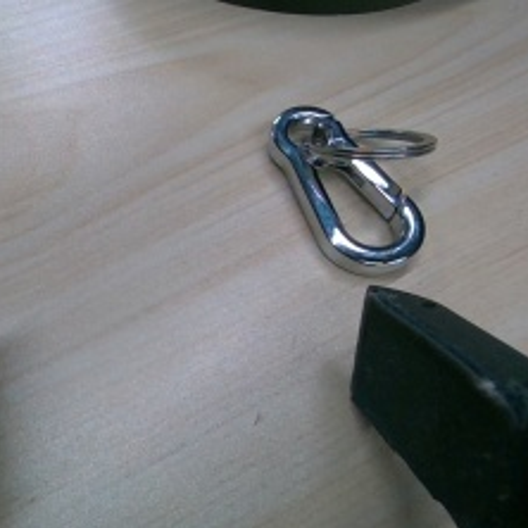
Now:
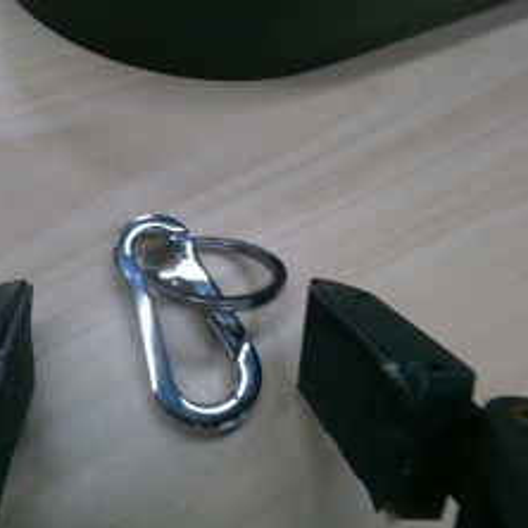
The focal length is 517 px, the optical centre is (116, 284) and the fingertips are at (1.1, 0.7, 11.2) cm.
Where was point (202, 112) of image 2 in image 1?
[317, 39]
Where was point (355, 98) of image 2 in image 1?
[452, 23]
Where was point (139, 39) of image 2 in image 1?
out of view
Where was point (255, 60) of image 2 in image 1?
out of view
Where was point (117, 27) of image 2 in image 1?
out of view
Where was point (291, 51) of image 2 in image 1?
out of view
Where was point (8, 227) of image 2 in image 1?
[167, 129]
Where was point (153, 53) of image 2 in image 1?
out of view
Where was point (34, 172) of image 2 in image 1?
[180, 88]
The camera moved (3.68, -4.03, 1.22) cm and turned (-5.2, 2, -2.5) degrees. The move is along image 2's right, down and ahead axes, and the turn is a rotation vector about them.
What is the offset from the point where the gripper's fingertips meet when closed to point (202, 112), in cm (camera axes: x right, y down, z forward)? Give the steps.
Match in image 1: (317, 39)
Lens distortion: small
Corrected for the turn = (317, 39) rotated by (5.2, -2, 2.5) degrees = (317, -8)
Shift in y = -8 - 112 = -120 px
Pixels from centre = -8 - 284 = -292 px
Depth = (focal length · move down - pixels from centre · move ahead) / shift = (517 · (-4.03) - (-292) · 1.22) / (-120) = (-2083.51 - (-356.24)) / (-120) = -1727.27 / (-120) = 14.4 cm
Right of the camera = (x - centre x) · depth / focal length = (202 - 116) · 14.4 / 517 = 2.4 cm
Down from the camera = (y - centre y) · depth / focal length = (112 - 284) · 14.4 / 517 = -4.8 cm
From the fingertips = (right, down, depth) - fingertips = (2.4, -4.8, 14.4) - (1.1, 0.7, 11.2) = (1.3, -5.5, 3.2) cm
If I closed now, would that point be between the fingertips? no
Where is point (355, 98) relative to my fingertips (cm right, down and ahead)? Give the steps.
Match in image 1: (452, 23)
Lens distortion: small
Corrected for the turn = (452, 23) rotated by (5.2, -2, 2.5) degrees = (455, -17)
Shift in y = -17 - 98 = -115 px
Pixels from centre = -17 - 284 = -301 px
Depth = (focal length · move down - pixels from centre · move ahead) / shift = (517 · (-4.03) - (-301) · 1.22) / (-115) = (-2083.51 - (-367.22)) / (-115) = -1716.29 / (-115) = 14.9 cm
Right of the camera = (x - centre x) · depth / focal length = (355 - 116) · 14.9 / 517 = 6.9 cm
Down from the camera = (y - centre y) · depth / focal length = (98 - 284) · 14.9 / 517 = -5.4 cm
From the fingertips = (right, down, depth) - fingertips = (6.9, -5.4, 14.9) - (1.1, 0.7, 11.2) = (5.8, -6.1, 3.7) cm
If I closed now, would that point be between the fingertips? no
